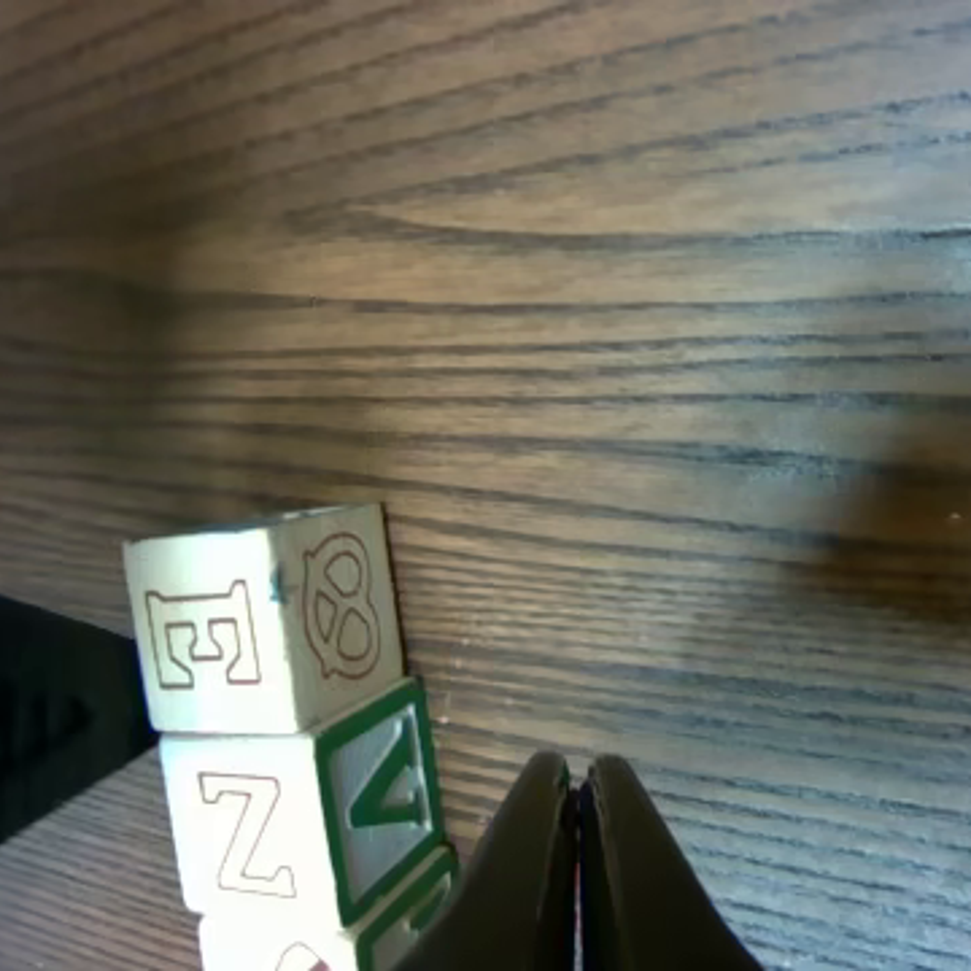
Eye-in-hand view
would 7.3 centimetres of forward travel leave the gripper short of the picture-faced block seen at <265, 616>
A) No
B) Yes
A) No

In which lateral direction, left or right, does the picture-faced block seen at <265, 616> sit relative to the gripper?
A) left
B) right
A) left

